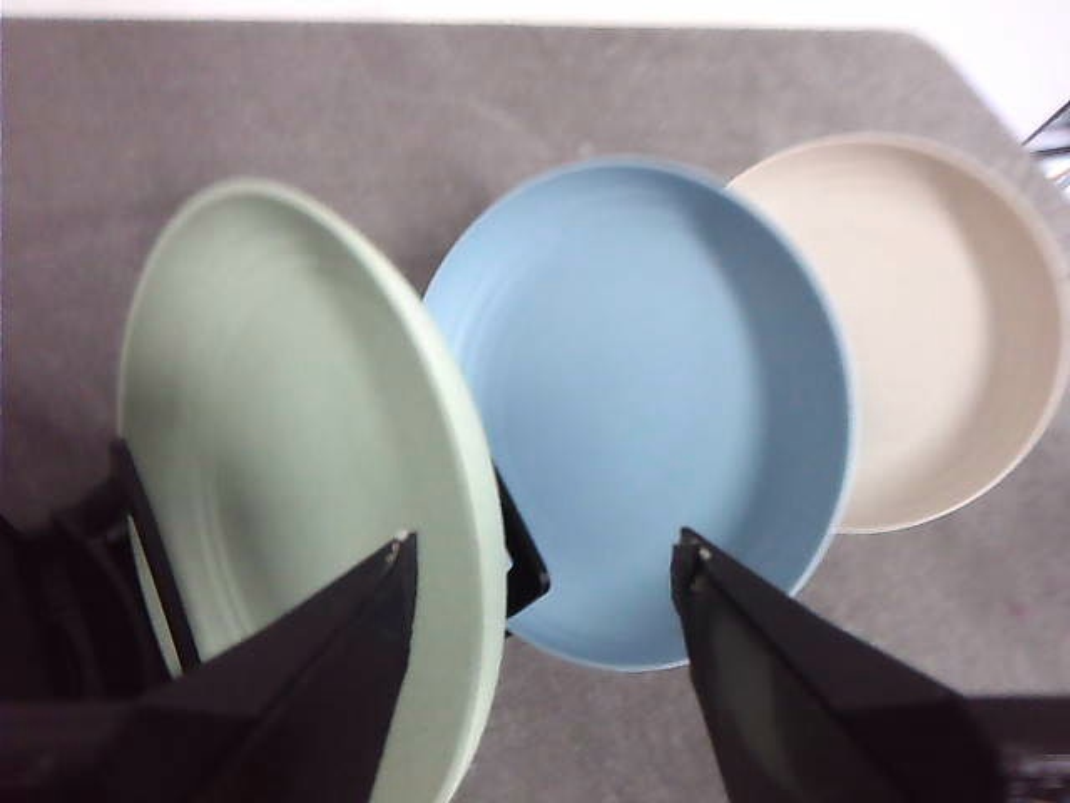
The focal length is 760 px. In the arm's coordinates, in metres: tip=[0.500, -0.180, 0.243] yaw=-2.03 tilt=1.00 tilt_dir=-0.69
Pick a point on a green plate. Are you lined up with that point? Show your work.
Green plate: pixel (283, 454)
Where the gripper would land if lowered straight down: (473, 640)
Gap right in the picture ≈ -0.050 m
Gap up in the picture ≈ 0.077 m
Picture right, in the arm's axes = (cos(yaw), sin(yaw)) = (cos(-2.03), sin(-2.03)) = (-0.443, -0.896)
Picture up, in the arm's axes = (-sin(yaw), cos(yaw)) = (0.896, -0.443)
Move = gap right * picture right + gap up * picture up = -0.050 * (-0.443, -0.896) + 0.077 * (0.896, -0.443) = (0.091, 0.011) m
Goal = tip + move = (0.500, -0.180) + (0.091, 0.011) = (0.591, -0.169) m
Length of the move = sqrt(0.091^2 + 0.011^2) = 0.092 m
Lined up (within 0.02 m)? 0.092 >= 0.02, so no
